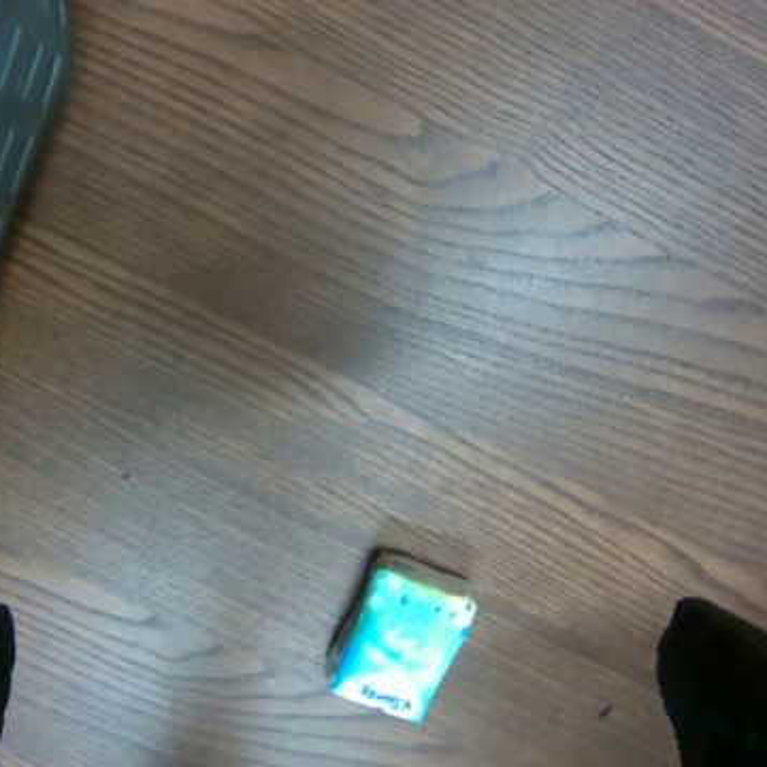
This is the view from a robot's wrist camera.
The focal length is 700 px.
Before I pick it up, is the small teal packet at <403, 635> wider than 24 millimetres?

Yes.

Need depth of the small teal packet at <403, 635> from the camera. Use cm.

33.8 centimetres.

